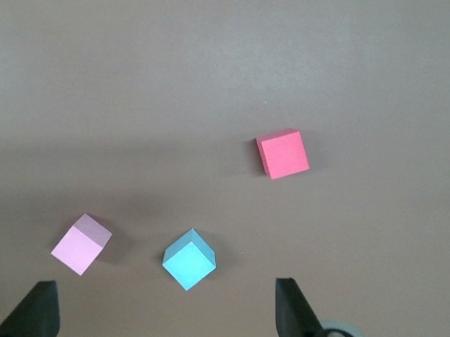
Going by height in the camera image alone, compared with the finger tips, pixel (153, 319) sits lower.
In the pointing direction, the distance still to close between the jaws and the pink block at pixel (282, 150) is 38.9 centimeters.
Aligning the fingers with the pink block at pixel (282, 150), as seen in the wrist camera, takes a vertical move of 1.3 centimeters up.
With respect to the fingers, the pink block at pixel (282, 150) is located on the right.
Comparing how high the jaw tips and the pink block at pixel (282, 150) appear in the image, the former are lower.
